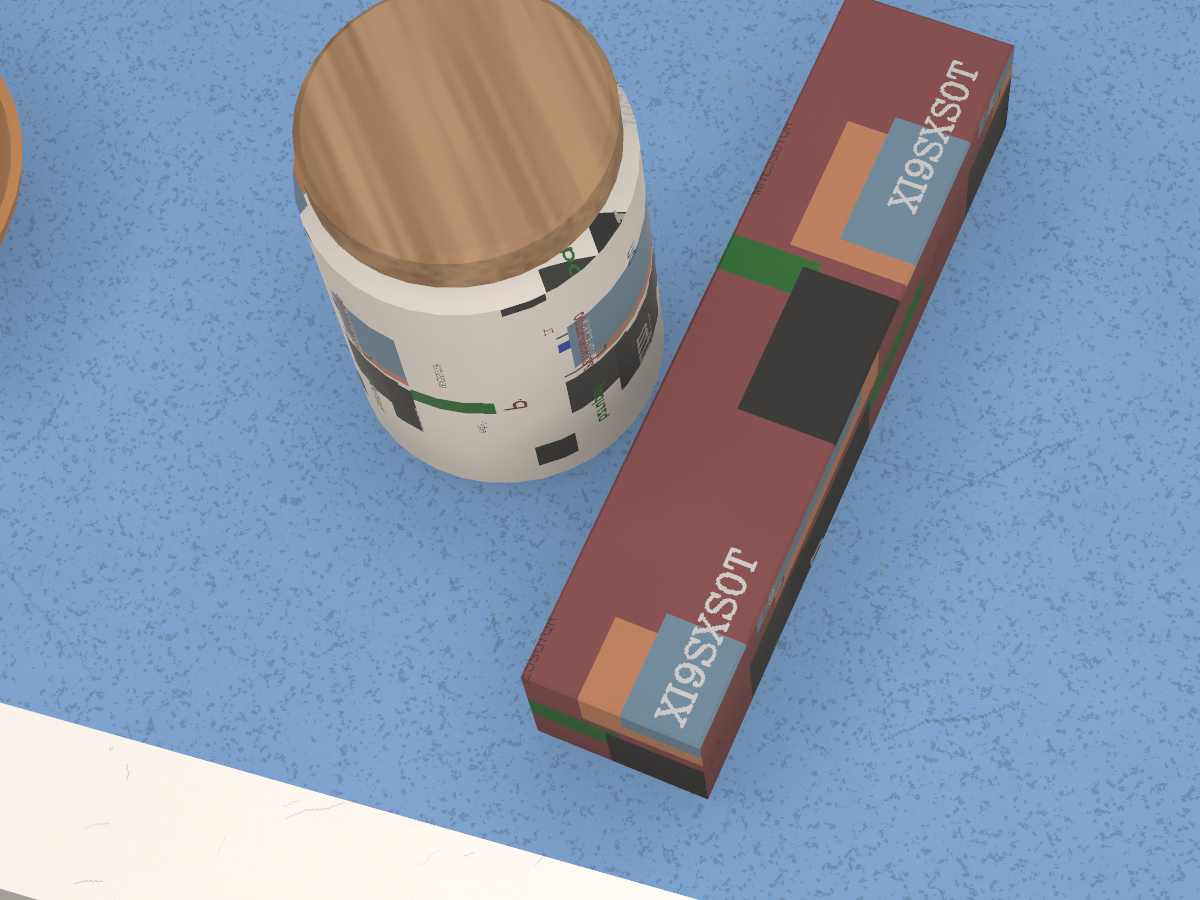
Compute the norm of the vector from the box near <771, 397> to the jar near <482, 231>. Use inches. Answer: Approx. 3.9 inches.
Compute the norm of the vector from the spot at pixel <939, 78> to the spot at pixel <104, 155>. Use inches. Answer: Approx. 9.2 inches.
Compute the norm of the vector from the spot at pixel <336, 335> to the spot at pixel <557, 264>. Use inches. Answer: Approx. 5.1 inches.
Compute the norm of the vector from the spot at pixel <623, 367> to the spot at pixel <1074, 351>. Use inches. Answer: Approx. 4.8 inches.
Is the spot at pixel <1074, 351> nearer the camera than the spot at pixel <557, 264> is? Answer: No.
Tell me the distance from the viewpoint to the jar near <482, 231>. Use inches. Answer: Approx. 23.1 inches.
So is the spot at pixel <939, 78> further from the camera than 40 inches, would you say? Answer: No.
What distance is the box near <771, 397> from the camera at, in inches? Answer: Approx. 25.6 inches.
